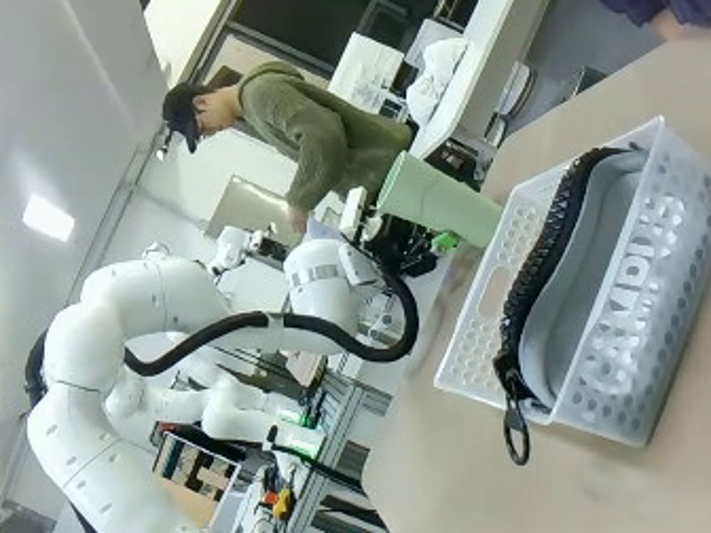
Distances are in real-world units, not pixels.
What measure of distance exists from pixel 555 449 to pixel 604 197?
205 millimetres

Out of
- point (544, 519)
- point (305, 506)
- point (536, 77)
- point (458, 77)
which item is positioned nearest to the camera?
point (544, 519)

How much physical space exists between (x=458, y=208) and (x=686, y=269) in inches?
22.22

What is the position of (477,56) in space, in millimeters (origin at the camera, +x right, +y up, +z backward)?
(293, 519, -1822)

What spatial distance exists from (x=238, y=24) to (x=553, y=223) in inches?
216.88

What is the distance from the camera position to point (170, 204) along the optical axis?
16.694 feet

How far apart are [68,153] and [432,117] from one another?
106.20 inches

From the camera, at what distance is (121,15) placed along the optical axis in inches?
152.53

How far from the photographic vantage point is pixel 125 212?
5.049m

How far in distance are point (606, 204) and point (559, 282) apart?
0.215ft

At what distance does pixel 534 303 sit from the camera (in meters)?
0.478

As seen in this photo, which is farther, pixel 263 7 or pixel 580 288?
pixel 263 7

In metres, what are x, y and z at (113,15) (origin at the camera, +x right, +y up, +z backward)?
(-1.272, 1.331, -3.772)

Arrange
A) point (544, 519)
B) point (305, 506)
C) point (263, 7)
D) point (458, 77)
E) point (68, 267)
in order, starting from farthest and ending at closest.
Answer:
point (263, 7)
point (68, 267)
point (305, 506)
point (458, 77)
point (544, 519)

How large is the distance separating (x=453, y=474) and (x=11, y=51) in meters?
2.848

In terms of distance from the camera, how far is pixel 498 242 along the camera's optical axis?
0.735 meters

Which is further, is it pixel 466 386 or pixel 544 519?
pixel 466 386

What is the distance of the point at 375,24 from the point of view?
226.38 inches

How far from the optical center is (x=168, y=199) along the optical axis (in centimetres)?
508.4

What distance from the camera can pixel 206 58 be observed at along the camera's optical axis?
216.84 inches

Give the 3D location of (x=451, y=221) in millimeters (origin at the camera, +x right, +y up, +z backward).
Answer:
(128, 62, -1022)

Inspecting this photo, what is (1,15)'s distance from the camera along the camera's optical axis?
8.740 feet

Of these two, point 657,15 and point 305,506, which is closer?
point 657,15
